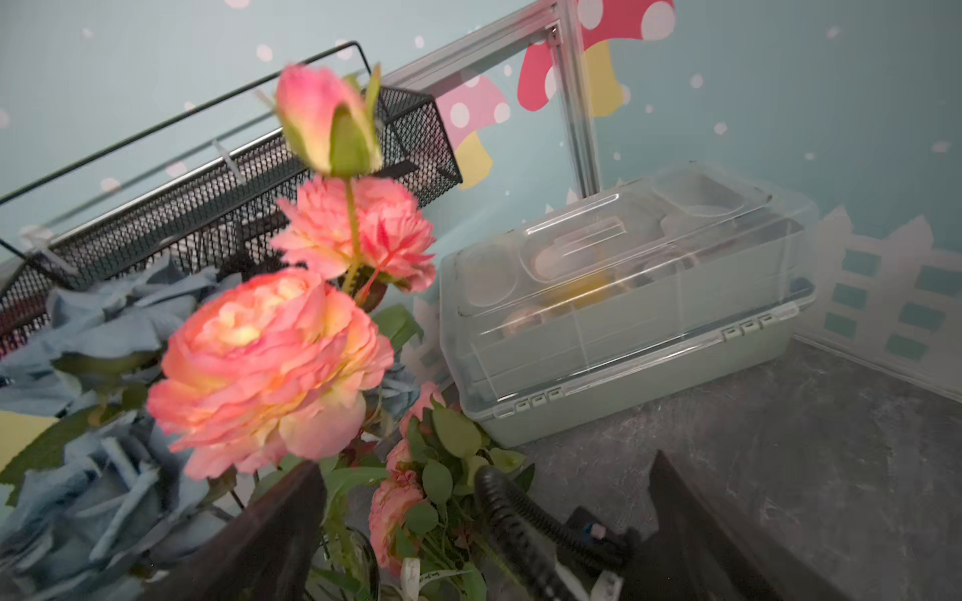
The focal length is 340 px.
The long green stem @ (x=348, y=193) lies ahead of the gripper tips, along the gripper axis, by 0.072m.
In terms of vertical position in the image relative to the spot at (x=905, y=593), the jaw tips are further up.
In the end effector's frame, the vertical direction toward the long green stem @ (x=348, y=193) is up.
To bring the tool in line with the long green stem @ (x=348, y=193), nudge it left.
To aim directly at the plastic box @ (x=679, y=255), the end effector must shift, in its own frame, down.
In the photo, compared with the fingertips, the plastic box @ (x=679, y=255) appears higher.
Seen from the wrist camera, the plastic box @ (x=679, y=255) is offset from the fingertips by 0.194m right.
